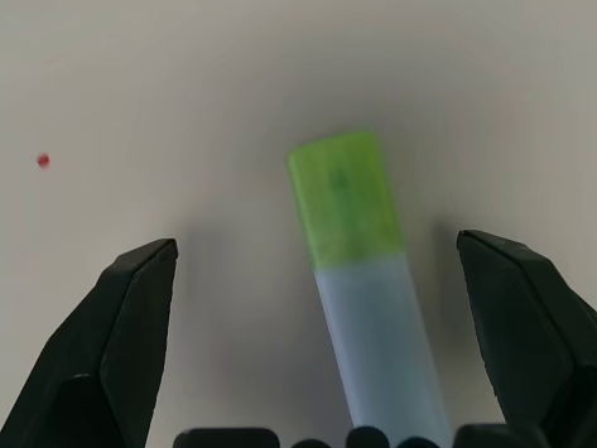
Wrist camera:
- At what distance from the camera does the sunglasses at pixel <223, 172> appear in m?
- The camera can't see the sunglasses from here.
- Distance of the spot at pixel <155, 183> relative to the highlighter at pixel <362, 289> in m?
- 0.069 m
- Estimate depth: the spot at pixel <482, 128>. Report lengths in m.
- 0.137 m
